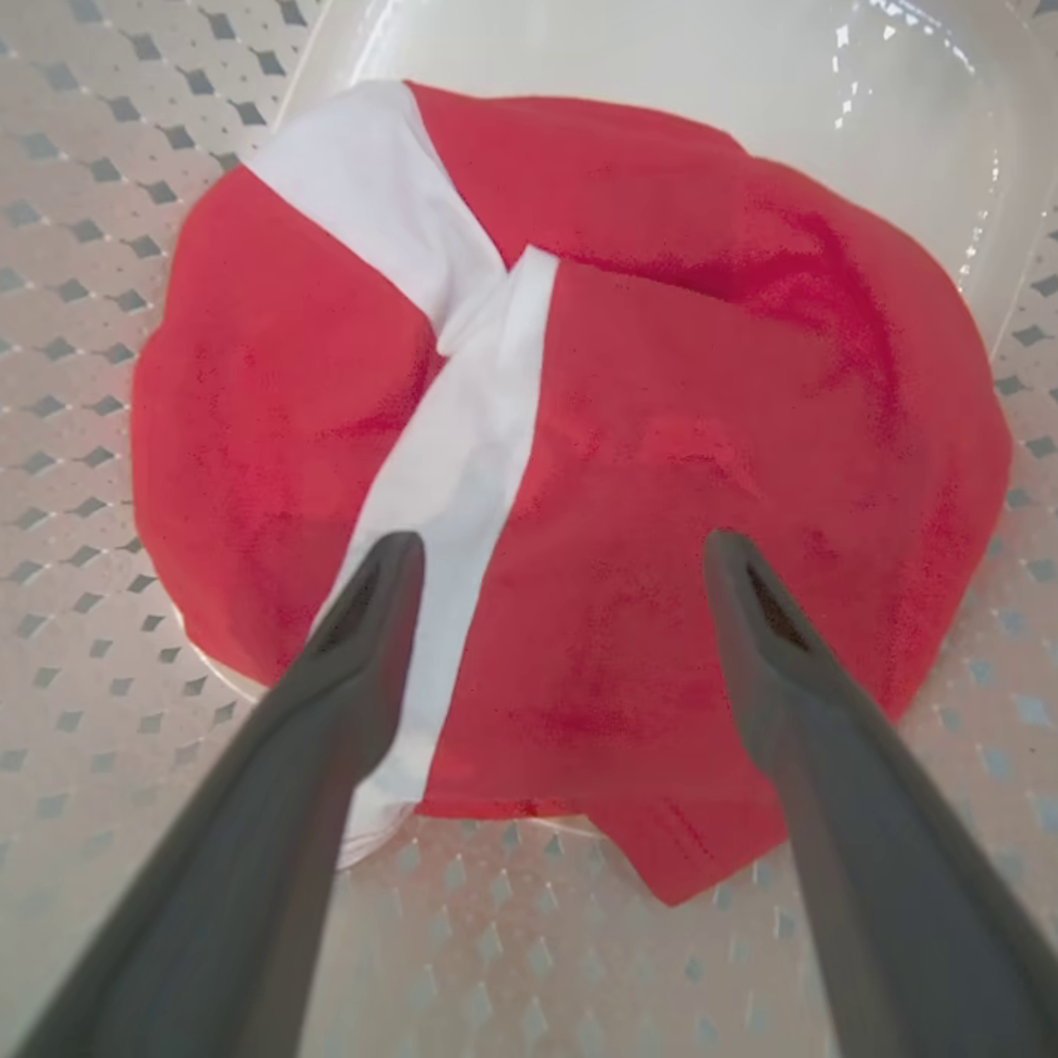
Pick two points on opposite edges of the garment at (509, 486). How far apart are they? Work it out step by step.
Real size ~ 18.9 cm
Opposite edges: (133, 438), (983, 548)
Size in the image = sqrt((983 - 133)**2 + (548 - 438)**2) = 857 px
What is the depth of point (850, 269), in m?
0.15
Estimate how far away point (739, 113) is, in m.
0.18
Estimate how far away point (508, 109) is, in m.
0.16
